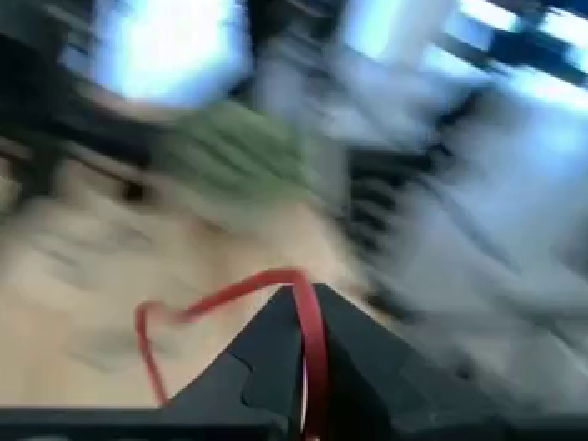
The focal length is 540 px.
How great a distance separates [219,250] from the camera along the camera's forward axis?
601mm

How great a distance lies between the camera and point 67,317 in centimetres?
46.0

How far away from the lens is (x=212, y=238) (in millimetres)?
616

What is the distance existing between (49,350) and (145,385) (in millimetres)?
84

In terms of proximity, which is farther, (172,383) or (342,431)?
(172,383)

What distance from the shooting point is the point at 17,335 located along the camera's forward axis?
0.428 metres

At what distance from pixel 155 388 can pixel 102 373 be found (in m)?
0.044

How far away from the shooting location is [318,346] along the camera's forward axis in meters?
0.087

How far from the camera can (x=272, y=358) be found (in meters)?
0.073

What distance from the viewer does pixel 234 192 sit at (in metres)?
0.552

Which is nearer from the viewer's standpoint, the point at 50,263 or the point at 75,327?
the point at 75,327

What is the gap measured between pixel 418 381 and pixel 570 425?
3.2 centimetres

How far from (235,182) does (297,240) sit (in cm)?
14.9

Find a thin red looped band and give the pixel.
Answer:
(230, 310)

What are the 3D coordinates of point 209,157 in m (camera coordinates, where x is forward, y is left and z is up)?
(0.550, 0.088, 0.065)

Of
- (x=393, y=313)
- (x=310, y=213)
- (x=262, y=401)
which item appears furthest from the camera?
(x=310, y=213)

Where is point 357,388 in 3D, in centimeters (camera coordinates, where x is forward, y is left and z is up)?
(7.1, -0.8, -2.2)

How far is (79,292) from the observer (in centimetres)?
48.8
